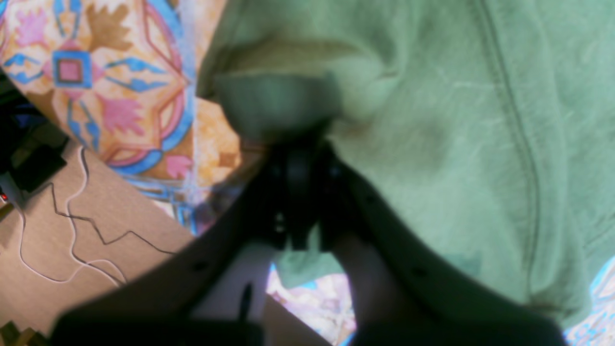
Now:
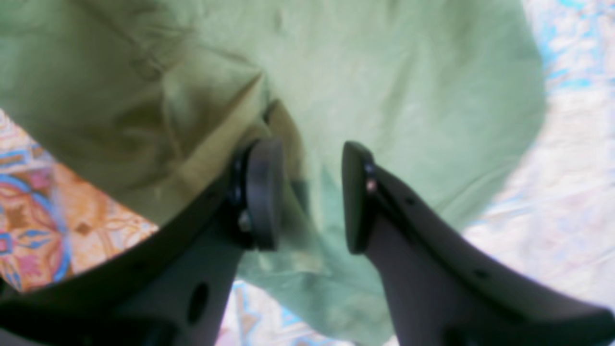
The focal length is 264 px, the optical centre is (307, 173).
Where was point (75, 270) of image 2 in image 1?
[195, 140]
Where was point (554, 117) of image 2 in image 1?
out of view
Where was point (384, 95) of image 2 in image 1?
out of view
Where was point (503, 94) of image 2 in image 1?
out of view
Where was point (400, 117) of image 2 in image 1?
out of view
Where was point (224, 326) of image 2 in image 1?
hidden
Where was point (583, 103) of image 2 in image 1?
out of view
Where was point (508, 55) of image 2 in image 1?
out of view
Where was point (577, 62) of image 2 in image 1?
out of view
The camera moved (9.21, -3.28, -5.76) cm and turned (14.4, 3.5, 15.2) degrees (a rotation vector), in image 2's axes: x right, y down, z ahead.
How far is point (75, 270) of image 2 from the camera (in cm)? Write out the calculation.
Same point in image 1: (195, 140)
Lens distortion: small
Without the rotation = (195, 140) rotated by (-14.4, -3.5, -15.2) degrees = (178, 240)
Disparity in x = 178 − 75 = 103 px
Pixels from centre = 178 − 307 = -129 px
Depth = (focal length × move right − pixels from centre × move ahead) ÷ disparity = (264 × 9.21 − (-129) × (-5.76)) ÷ 103 = (2431.44 − 743.04) ÷ 103 = 1688.4 ÷ 103 = 16.4 cm
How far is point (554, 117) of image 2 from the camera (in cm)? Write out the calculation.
Same point in image 1: out of view, so can't triangulate
Estimated depth ≈ 21.7 cm
